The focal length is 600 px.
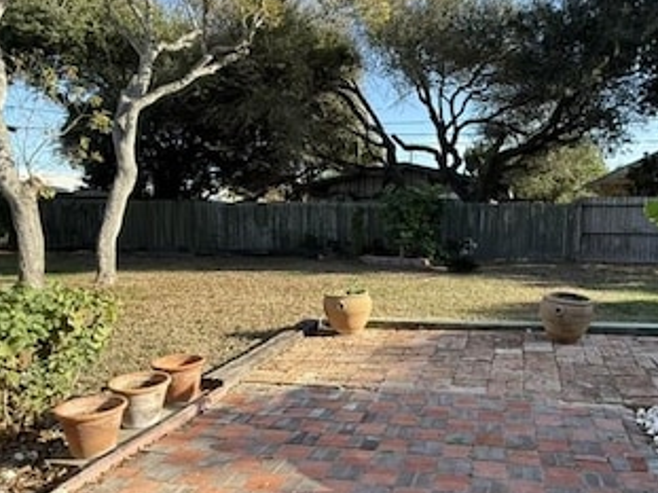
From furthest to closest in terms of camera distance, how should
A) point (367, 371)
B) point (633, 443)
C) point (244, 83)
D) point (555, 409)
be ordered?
1. point (244, 83)
2. point (367, 371)
3. point (555, 409)
4. point (633, 443)

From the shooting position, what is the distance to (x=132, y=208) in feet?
61.5

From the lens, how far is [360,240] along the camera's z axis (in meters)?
15.4

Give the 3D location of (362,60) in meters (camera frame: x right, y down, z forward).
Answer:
(1.04, -5.00, 16.40)

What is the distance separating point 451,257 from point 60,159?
10918mm

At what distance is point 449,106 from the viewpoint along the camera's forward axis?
1638cm

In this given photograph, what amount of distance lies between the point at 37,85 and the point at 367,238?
7812mm

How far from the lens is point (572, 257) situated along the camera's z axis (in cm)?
1415

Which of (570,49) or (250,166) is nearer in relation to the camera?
(570,49)

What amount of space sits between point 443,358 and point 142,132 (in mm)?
15253

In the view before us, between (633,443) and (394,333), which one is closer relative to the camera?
(633,443)

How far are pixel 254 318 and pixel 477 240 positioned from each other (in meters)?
8.36

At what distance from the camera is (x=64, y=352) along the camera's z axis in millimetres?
4025

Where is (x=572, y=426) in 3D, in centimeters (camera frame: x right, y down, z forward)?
(172, 126, 394)

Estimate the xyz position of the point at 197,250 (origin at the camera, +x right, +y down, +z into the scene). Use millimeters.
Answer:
(-3592, 153, 18030)

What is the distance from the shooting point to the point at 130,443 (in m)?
3.89

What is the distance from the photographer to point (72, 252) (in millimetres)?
18481

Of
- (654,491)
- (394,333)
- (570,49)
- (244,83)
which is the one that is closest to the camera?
(654,491)

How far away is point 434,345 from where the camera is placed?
6.23m

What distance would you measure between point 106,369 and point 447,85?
12.4 metres

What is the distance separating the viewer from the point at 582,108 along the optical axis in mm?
14682

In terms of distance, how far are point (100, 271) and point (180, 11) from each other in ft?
21.5

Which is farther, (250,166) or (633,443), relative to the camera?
(250,166)
